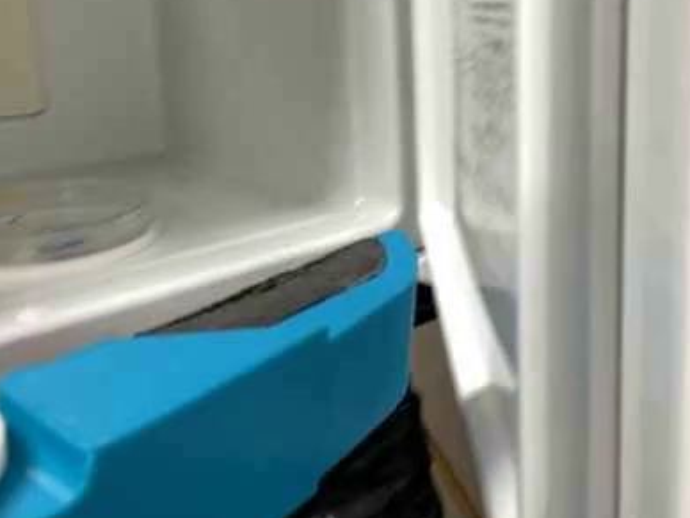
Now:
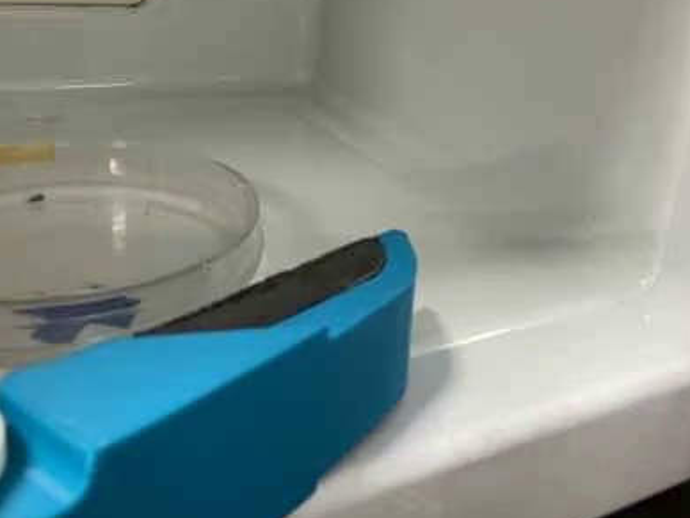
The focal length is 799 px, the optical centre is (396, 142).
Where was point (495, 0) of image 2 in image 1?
[264, 79]
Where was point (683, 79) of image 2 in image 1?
[350, 103]
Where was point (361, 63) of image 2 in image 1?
[196, 129]
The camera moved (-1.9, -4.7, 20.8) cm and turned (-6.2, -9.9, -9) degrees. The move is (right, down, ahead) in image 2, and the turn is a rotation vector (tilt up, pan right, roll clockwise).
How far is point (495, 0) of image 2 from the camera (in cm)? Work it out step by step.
In image 1: (264, 79)
Lens distortion: small
With the camera's turn undone = (264, 79) rotated by (6.2, 9.9, 9) degrees = (420, -17)
Disparity in x = 420 − 495 = -75 px
Pixels from centre = 420 − 396 = 24 px
Depth = (focal length × move right − pixels from centre × move ahead) ÷ disparity = (799 × (-1.9) − 24 × 20.8) ÷ (-75) = (-1518.1 − 499.2) ÷ (-75) = -2017.3 ÷ (-75) = 26.9 cm
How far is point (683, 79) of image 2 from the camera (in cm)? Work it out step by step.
In image 1: (350, 103)
Lens distortion: small
With the camera's turn undone = (350, 103) rotated by (6.2, 9.9, 9) degrees = (502, 19)
Disparity in x = 502 − 683 = -181 px
Pixels from centre = 502 − 396 = 106 px
Depth = (focal length × move right − pixels from centre × move ahead) ÷ disparity = (799 × (-1.9) − 106 × 20.8) ÷ (-181) = (-1518.1 − 2204.8) ÷ (-181) = -3722.9 ÷ (-181) = 20.6 cm
